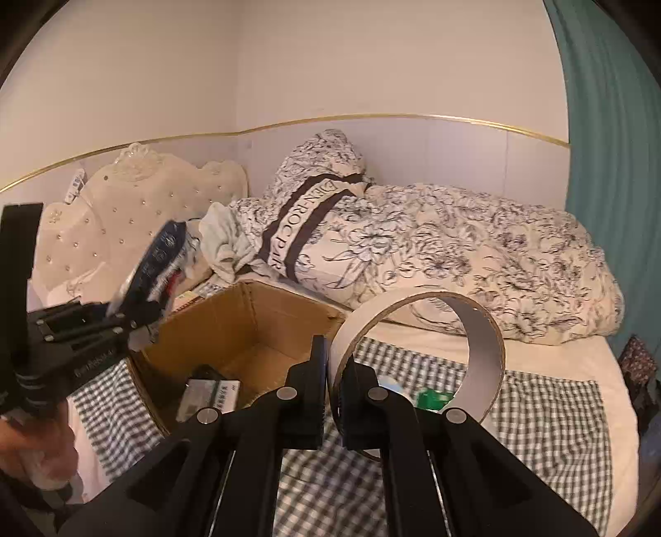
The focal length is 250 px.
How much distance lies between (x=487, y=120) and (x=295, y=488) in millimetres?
1374

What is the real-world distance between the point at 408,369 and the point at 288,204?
0.502 m

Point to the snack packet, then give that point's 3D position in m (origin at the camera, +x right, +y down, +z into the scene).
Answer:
(159, 264), at (-0.144, -0.011, 0.181)

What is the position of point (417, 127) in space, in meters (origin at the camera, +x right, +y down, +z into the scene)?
(0.421, -0.718, 1.021)

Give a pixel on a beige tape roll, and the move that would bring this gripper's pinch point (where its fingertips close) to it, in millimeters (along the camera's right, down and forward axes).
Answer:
(417, 351), offset (176, 113, 350)

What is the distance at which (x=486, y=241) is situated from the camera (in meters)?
0.599

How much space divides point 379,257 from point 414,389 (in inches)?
11.57

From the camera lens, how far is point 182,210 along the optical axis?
1.299m

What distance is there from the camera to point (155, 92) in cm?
96.9

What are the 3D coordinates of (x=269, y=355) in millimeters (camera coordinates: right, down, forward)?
(-119, 153, 480)

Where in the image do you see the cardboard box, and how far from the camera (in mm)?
(248, 326), 485 mm

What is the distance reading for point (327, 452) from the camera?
0.297m

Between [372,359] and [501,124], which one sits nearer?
[372,359]

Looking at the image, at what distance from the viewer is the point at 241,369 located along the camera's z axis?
44.1cm

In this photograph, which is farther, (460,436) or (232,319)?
(232,319)

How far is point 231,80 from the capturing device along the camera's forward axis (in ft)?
4.556

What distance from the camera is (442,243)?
0.555 m

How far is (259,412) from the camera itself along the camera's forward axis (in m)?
0.064

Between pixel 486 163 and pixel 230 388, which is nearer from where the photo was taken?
pixel 230 388

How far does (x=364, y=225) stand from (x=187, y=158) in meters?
1.393

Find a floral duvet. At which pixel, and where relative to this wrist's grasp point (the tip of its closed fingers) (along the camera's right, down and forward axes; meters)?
[455,256], offset (0.283, -0.084, 0.401)
